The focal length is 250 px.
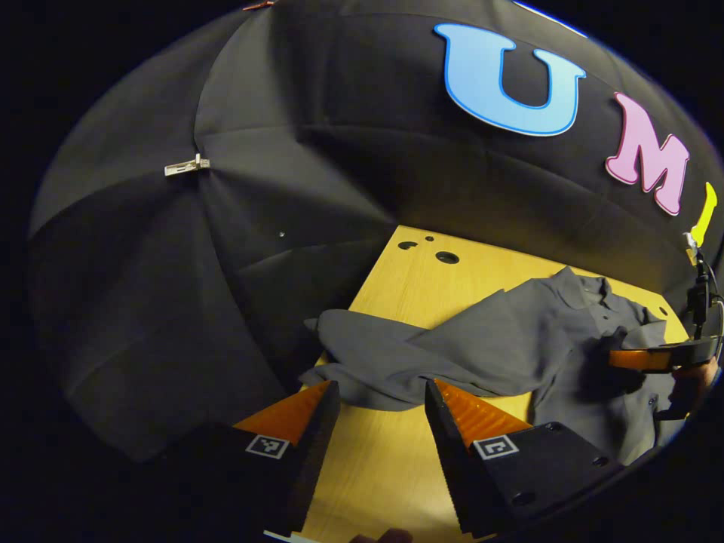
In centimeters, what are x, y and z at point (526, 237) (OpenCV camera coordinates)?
(42.3, -10.3, 51.9)

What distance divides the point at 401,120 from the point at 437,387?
0.513 m

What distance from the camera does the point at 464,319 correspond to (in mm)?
298

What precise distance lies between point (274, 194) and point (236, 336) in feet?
1.234

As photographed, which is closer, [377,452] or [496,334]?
[377,452]

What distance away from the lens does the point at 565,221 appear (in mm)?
427

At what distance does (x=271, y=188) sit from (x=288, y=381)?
0.610m

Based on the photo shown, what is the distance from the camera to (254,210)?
0.476 metres

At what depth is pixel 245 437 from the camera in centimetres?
6.6

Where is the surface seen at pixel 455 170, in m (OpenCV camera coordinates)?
(0.197, -0.251, 0.456)

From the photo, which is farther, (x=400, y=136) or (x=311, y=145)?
(x=311, y=145)

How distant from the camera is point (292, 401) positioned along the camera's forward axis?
10.9 centimetres

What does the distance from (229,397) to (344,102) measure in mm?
816

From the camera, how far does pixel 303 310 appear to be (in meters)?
0.619

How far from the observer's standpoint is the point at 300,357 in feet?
2.131

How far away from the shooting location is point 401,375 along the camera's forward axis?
0.244 m

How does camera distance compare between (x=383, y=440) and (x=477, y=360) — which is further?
(x=477, y=360)

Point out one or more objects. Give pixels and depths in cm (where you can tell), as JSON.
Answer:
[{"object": "shirt", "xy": [543, 332], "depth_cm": 30.3}, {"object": "metal clip", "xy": [186, 166]}, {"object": "table", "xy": [414, 279], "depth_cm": 43.8}]
